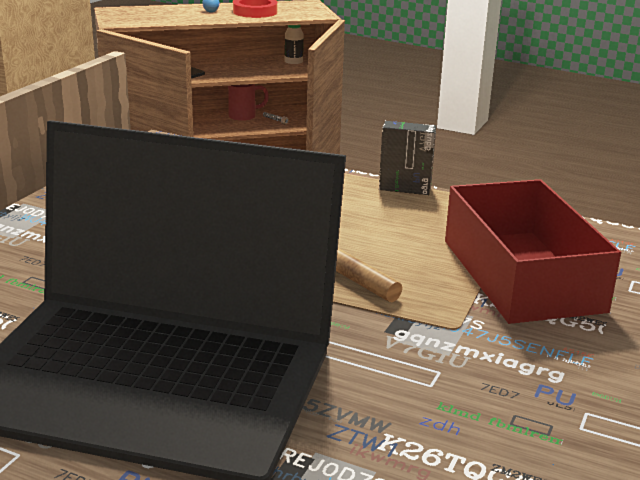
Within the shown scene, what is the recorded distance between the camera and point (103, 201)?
0.98 metres

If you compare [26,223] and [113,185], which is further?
[26,223]

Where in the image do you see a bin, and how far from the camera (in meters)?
[531,236], 1.205 meters

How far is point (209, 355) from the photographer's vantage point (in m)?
0.93

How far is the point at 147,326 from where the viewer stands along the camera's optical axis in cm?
97.7

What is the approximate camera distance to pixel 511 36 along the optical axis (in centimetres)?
430.6

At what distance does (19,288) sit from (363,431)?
1.482 feet

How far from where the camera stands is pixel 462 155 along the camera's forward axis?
3288 millimetres

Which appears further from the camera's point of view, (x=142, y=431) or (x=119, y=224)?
(x=119, y=224)

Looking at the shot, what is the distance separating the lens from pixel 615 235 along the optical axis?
48.27 inches

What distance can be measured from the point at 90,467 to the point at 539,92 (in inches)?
135.49

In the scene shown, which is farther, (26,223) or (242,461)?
(26,223)

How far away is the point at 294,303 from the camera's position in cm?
95.5

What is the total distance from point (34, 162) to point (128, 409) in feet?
2.05

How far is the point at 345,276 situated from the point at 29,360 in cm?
36.9

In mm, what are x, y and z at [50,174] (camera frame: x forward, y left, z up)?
(990, 284, 69)

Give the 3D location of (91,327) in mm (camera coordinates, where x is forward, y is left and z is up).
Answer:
(973, 237, -91)

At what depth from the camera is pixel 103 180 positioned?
0.98m
